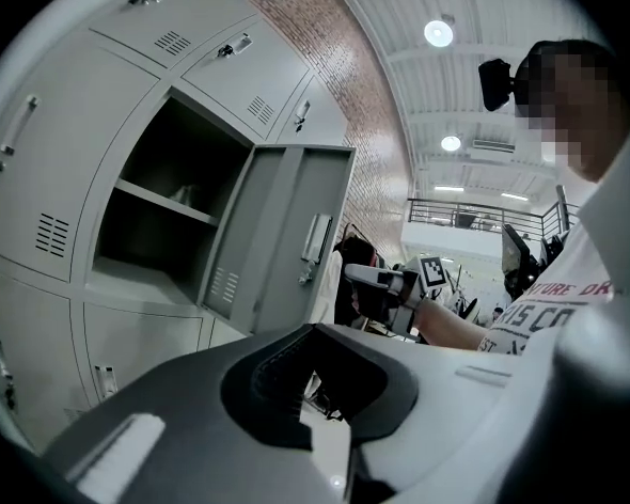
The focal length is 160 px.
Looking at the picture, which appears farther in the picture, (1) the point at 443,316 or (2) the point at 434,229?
(2) the point at 434,229

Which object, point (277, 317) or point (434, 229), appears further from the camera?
point (434, 229)

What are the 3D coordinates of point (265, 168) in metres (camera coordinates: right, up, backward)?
(-0.116, 0.198, -0.344)

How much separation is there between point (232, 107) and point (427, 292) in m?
0.571

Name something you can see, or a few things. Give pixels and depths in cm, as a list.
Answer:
- open door (286, 234): 30.1 cm

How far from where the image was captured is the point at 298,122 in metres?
0.439

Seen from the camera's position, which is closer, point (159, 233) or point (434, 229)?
point (159, 233)

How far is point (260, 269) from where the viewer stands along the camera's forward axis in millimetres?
297

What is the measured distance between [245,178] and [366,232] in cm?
200.9

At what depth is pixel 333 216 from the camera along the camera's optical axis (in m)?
0.280

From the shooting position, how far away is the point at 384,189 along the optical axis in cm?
257.1

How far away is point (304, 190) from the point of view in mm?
308

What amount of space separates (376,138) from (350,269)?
264.6cm

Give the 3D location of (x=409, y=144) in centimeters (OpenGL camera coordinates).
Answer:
(294.2, 330.1, -403.8)

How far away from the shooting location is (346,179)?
284 mm

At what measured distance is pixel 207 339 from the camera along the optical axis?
0.332 m

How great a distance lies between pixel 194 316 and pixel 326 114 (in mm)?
819

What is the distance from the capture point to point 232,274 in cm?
31.8
